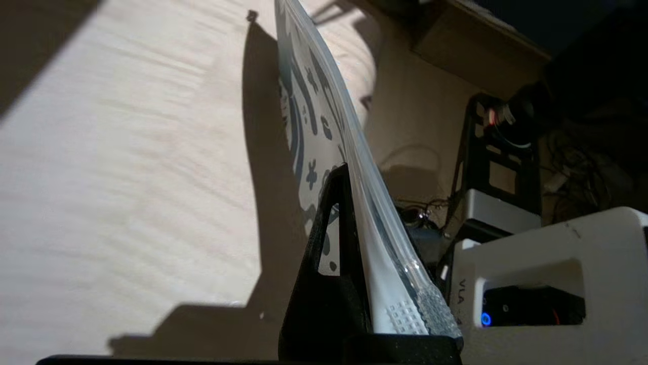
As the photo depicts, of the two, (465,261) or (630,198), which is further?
(630,198)

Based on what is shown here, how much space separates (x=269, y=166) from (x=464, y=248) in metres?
0.373

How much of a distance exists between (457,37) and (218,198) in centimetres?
145.8

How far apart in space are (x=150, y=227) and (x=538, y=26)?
1.457m

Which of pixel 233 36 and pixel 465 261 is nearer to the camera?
pixel 233 36

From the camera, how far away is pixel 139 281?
0.172 metres

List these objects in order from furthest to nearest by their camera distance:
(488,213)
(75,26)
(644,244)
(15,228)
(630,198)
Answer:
(630,198) > (488,213) > (644,244) > (75,26) > (15,228)

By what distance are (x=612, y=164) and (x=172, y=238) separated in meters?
2.226

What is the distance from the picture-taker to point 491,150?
0.581 m

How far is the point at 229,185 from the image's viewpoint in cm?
20.7

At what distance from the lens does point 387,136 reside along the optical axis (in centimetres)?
130.2

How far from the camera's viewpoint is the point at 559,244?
0.328m

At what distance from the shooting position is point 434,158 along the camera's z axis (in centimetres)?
135.1

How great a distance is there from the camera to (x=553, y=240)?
1.110ft

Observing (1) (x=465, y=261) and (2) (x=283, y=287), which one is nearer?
(2) (x=283, y=287)

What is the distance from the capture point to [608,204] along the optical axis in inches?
62.01

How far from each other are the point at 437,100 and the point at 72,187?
1492mm

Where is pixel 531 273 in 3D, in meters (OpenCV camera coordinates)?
(0.232, 0.097, 0.363)

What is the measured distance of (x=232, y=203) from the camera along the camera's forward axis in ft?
0.668

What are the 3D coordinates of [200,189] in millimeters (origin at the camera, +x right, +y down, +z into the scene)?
(-76, 2, 200)

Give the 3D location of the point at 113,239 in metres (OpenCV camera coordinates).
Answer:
(-0.113, 0.028, 0.175)

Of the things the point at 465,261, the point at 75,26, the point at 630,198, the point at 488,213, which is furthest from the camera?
the point at 630,198

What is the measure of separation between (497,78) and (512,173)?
1.126 metres
